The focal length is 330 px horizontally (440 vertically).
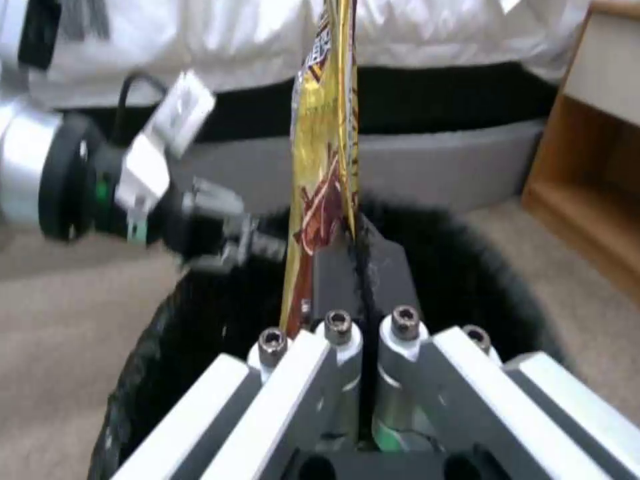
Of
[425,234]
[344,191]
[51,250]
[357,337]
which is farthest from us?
[51,250]

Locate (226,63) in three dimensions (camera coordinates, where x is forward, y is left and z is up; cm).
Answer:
(63.2, 18.5, 26.0)

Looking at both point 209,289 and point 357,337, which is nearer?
point 357,337

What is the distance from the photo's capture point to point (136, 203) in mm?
227

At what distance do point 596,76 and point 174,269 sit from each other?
1059 millimetres

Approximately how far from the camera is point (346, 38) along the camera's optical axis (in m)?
0.124

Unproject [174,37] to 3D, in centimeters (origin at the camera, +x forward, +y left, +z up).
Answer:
(57.9, 26.4, 27.5)

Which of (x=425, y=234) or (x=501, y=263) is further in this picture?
(x=425, y=234)

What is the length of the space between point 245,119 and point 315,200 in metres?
0.661

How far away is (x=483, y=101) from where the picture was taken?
0.882 metres

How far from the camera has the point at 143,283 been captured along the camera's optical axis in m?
0.693

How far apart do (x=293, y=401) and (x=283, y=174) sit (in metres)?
0.765

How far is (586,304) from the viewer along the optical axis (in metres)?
0.736

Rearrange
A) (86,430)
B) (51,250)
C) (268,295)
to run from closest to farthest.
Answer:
(268,295) < (86,430) < (51,250)

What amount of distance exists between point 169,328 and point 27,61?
162 millimetres

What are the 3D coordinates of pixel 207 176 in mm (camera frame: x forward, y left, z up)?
(791, 277, 118)

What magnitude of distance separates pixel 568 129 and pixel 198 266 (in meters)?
1.092

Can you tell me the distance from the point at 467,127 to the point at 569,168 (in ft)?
1.217

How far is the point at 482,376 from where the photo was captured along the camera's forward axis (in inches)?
2.67

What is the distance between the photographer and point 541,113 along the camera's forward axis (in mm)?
965

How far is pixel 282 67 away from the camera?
26.19 inches

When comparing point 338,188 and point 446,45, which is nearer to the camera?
point 338,188

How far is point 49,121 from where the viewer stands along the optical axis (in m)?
0.218
